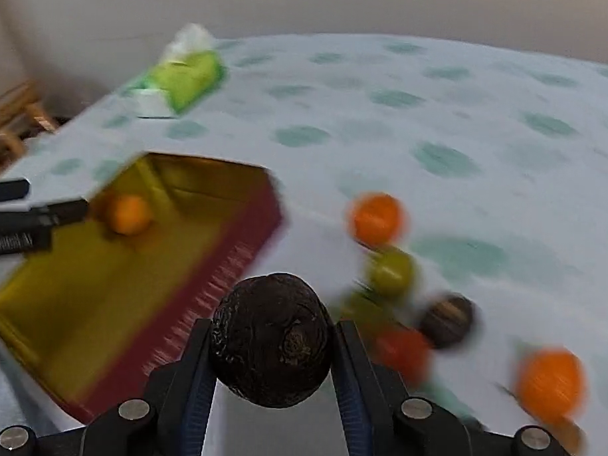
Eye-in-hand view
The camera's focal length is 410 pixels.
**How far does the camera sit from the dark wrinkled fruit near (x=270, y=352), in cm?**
10.4

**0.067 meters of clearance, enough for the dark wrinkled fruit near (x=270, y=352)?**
yes

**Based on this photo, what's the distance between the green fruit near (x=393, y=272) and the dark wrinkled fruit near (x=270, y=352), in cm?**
15.7

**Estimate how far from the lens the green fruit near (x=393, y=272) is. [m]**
0.242

